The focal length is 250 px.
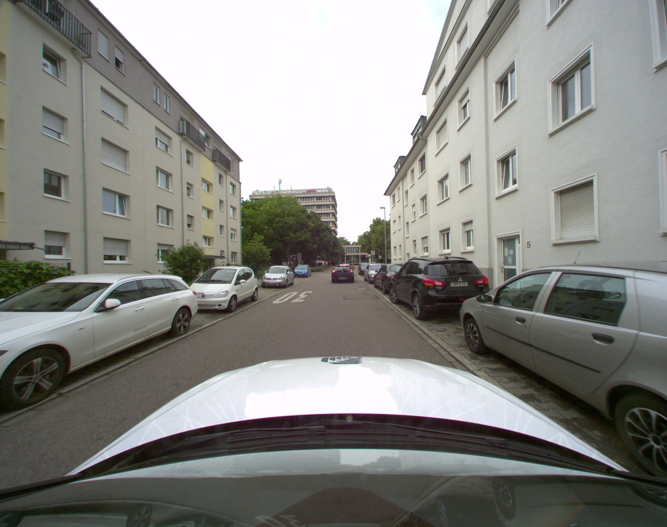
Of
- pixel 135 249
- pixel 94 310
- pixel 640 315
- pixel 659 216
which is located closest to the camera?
pixel 640 315

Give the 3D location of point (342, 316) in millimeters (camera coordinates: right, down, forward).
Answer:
(141, 1557, 7277)

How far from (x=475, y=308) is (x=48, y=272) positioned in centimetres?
1030

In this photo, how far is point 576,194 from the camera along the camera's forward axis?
662 centimetres

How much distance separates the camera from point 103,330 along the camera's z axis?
3915 mm

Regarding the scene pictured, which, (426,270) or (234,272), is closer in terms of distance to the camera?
(426,270)

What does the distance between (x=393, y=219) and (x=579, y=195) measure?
23793mm

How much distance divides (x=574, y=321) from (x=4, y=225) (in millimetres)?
16899

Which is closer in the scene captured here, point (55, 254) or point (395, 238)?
point (55, 254)

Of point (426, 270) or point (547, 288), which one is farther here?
point (426, 270)

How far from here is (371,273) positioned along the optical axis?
17.5 meters

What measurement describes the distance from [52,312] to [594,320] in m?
6.47

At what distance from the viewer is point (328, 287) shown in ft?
51.9

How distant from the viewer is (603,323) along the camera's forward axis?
6.65 feet

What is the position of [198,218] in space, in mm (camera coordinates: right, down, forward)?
(-12812, -3959, 22810)

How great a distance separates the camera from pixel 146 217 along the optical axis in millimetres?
16755

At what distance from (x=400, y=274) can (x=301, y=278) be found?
825 inches

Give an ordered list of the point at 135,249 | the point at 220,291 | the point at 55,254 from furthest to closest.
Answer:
the point at 135,249 > the point at 55,254 > the point at 220,291

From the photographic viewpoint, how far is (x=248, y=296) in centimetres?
1071

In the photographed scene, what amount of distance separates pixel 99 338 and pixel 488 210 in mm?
12336

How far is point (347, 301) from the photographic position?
9.90 meters

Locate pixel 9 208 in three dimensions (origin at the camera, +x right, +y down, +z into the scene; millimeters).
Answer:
(-12964, -2087, 9834)

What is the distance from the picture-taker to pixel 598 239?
5927 mm
